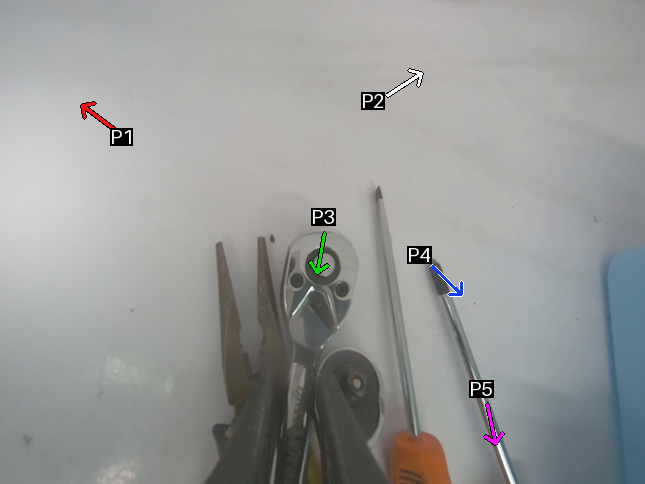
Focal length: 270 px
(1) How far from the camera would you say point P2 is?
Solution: 156 mm
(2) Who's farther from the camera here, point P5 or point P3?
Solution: Point P5
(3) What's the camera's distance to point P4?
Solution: 142 mm
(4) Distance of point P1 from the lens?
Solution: 104 mm
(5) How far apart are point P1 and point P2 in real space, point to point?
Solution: 169 mm
